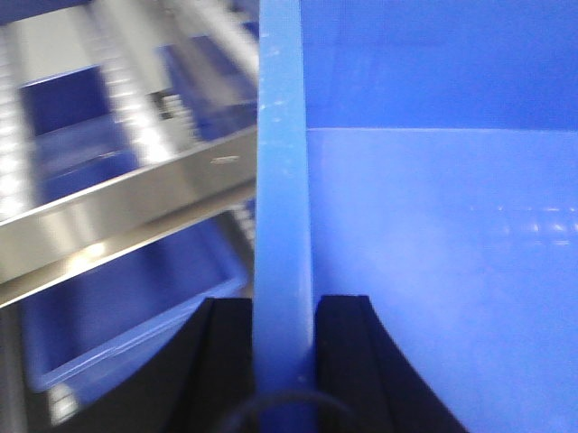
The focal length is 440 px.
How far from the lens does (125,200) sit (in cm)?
42.1

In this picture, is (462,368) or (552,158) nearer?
(462,368)

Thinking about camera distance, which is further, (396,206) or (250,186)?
(250,186)

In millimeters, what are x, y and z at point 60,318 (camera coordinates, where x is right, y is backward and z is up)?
(-421, -853, -235)

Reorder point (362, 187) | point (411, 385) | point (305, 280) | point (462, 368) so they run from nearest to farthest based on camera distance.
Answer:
point (411, 385) → point (305, 280) → point (462, 368) → point (362, 187)

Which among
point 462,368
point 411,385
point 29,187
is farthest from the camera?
point 29,187

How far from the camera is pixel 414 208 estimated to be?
300mm

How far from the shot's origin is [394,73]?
280 millimetres

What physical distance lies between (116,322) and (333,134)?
706 mm

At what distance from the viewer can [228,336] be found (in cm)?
9.2

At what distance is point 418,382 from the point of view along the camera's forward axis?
0.252 ft

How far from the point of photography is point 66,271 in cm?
44.0

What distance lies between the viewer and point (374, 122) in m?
0.314

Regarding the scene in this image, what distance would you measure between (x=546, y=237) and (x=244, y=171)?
290 mm

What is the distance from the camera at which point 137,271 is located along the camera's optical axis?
92.1 cm

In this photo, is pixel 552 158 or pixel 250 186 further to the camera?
pixel 250 186

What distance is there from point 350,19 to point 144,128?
300 millimetres

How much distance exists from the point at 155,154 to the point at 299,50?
32.3cm

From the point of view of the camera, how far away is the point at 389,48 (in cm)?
26.5

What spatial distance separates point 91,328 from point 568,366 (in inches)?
31.81

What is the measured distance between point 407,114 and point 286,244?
22.5 centimetres

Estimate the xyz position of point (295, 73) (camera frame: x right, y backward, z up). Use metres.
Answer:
(0.004, -0.130, 0.036)

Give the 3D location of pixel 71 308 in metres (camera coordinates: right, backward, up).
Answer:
(-0.408, -0.869, -0.220)
